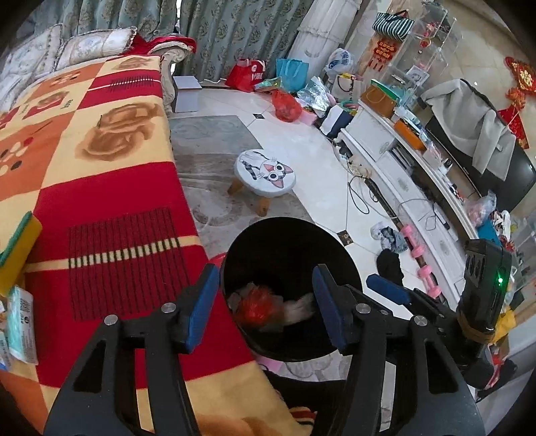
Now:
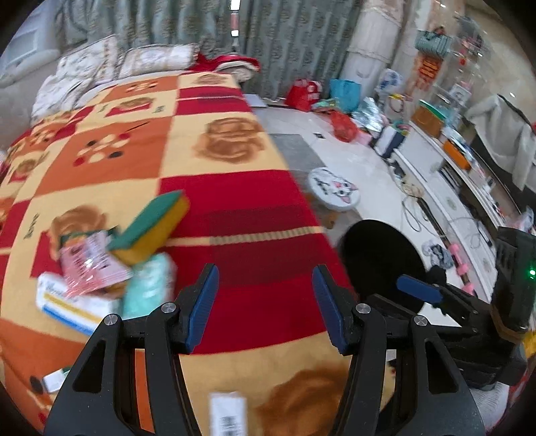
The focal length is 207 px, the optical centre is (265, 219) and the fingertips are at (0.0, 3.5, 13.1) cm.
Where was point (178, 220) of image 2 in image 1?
[30, 246]
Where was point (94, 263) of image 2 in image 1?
out of view
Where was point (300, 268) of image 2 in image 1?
[160, 293]
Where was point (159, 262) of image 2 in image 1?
[16, 294]
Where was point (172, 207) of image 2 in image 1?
[23, 232]
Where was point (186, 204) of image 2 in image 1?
[38, 226]
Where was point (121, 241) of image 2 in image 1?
out of view
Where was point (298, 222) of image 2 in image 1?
[165, 232]
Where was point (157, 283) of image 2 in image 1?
[16, 318]
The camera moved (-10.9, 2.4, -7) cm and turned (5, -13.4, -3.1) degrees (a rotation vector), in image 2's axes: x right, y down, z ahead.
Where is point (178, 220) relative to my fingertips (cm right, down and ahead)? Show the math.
Same point in image 1: (30, 246)
Lens distortion: too large to triangulate
Estimated depth ~ 22.4 cm
Right of the camera ~ -10.0 cm
Down from the camera ~ 0.1 cm
Offset = (right, down, depth) - fingertips = (-10.0, 0.1, 22.4) - (0.0, 3.5, 13.1) = (-10.0, -3.4, 9.3) cm
Between the fingers? no
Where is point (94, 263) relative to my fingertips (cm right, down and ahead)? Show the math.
Same point in image 1: out of view, so can't triangulate
Estimated depth ~ 14.9 cm
Right of the camera ~ -16.8 cm
Down from the camera ~ 4.3 cm
Offset = (right, down, depth) - fingertips = (-16.8, 4.3, 14.9) - (0.0, 3.5, 13.1) = (-16.8, 0.8, 1.8) cm
Between the fingers? no
